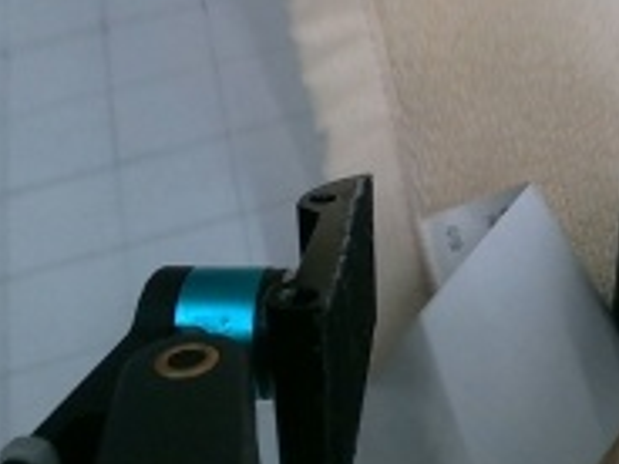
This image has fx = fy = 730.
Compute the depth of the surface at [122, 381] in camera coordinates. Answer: 2.7 in
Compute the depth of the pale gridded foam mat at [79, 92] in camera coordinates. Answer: 6.7 in
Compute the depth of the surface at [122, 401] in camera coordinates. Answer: 2.6 in
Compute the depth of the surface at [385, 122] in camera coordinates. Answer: 5.9 in
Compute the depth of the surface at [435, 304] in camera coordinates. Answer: 4.7 in
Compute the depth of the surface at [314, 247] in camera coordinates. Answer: 3.3 in
